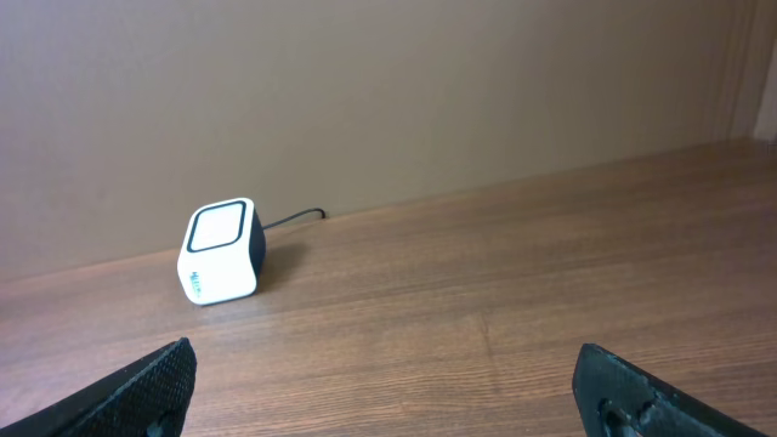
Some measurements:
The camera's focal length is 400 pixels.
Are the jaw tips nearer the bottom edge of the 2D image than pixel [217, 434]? no
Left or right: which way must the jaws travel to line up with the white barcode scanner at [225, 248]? left
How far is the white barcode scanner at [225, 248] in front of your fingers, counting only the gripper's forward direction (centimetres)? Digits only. 33.4
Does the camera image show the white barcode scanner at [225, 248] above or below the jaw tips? above
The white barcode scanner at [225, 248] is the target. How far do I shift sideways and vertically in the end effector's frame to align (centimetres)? left by 19.1 / down by 15.5
